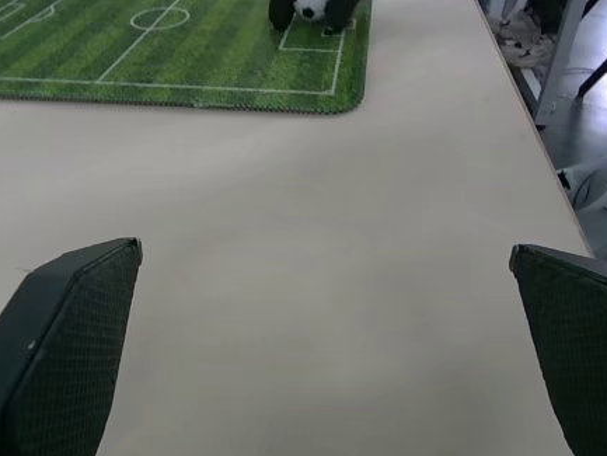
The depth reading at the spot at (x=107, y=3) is 0.322 metres.
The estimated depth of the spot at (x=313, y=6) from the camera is 0.279 metres.
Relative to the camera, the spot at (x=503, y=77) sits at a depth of 0.245 metres.
